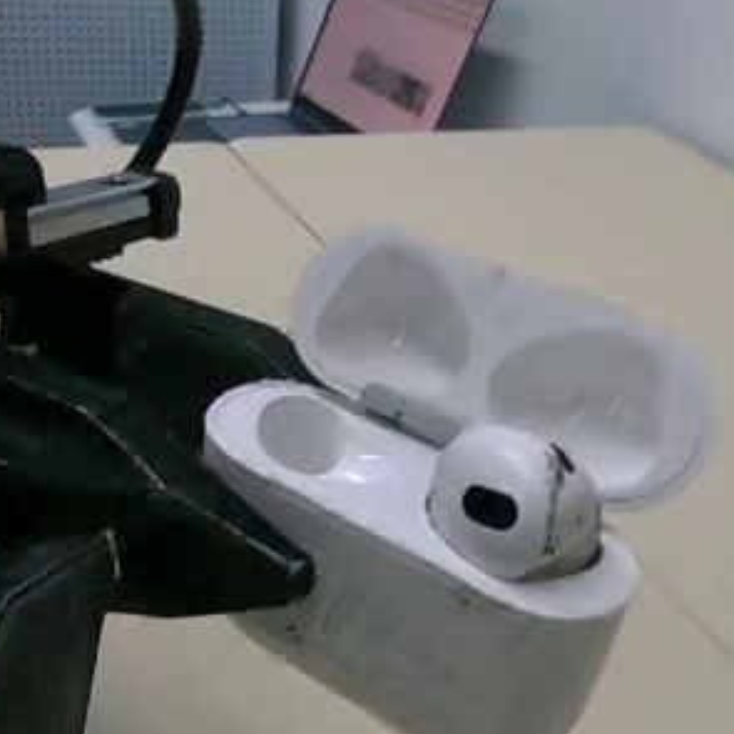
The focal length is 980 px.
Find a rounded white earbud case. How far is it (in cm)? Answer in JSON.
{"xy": [429, 344], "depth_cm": 11.6}
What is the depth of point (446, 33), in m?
1.029
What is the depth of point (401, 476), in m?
0.105
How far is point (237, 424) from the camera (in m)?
0.108
